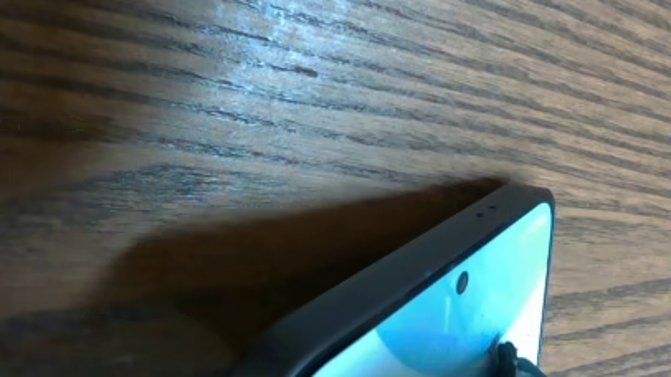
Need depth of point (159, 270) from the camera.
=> 3.4 inches.
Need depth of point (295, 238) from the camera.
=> 3.6 inches.
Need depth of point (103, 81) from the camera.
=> 3.0 inches.
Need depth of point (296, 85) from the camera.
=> 3.3 inches.
